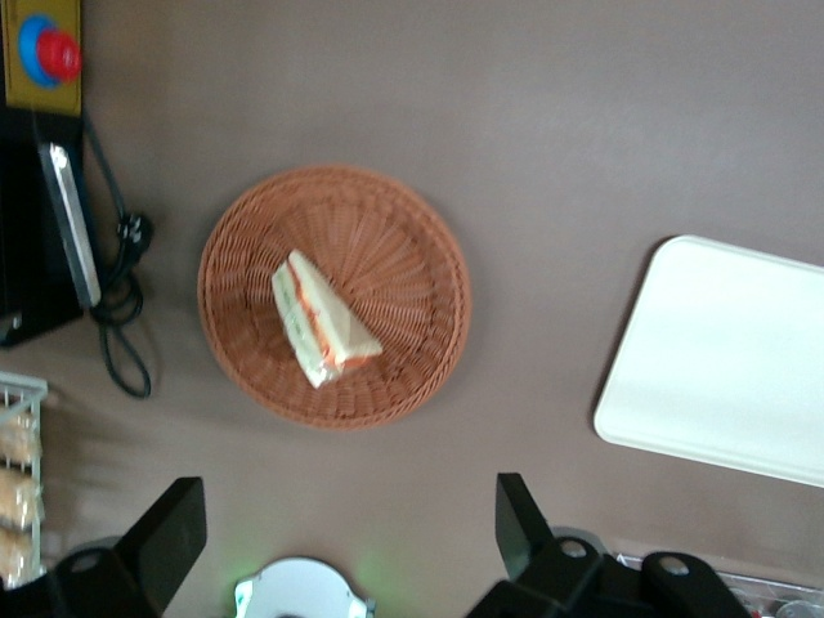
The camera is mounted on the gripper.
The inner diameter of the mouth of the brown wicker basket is 273 mm.
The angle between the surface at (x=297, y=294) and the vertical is 45°.
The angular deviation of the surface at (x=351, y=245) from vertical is 88°.
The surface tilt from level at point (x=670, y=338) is 0°.
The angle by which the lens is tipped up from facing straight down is 16°.
